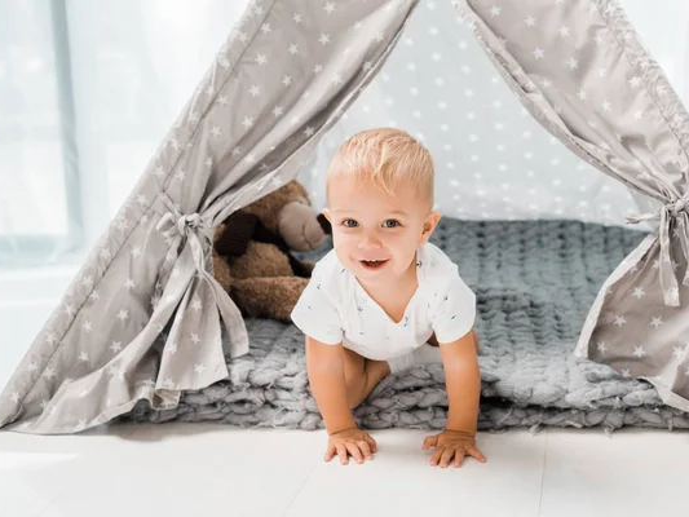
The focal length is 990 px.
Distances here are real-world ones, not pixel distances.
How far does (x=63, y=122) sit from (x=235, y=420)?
142 centimetres

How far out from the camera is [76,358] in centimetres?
182

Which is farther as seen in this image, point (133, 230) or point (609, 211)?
point (609, 211)

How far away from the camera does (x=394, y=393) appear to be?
1754mm

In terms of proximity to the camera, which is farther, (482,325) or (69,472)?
(482,325)

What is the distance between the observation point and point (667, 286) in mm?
1669

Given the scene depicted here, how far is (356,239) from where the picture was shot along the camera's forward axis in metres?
1.53

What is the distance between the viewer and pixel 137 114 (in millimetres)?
2869

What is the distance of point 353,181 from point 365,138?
7 cm

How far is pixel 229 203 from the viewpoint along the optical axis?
6.01ft

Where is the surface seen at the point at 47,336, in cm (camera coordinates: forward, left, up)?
(179, 54, -14)

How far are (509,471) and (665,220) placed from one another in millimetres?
497

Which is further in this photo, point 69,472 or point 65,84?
point 65,84

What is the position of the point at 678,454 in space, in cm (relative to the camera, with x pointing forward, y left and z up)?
(161, -55, -32)

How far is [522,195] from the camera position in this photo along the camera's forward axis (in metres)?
2.75

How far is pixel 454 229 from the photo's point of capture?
276 cm

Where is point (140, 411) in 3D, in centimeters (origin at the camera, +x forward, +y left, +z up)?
(181, 38, -28)

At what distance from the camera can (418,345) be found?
1.74 metres

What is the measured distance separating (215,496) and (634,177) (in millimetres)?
877

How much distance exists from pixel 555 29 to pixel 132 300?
0.90 m

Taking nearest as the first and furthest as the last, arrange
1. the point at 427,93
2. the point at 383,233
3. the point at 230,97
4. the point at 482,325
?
the point at 383,233
the point at 230,97
the point at 482,325
the point at 427,93

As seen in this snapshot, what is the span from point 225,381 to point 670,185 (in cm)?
85

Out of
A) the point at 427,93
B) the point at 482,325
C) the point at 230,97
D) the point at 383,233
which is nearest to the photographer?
the point at 383,233
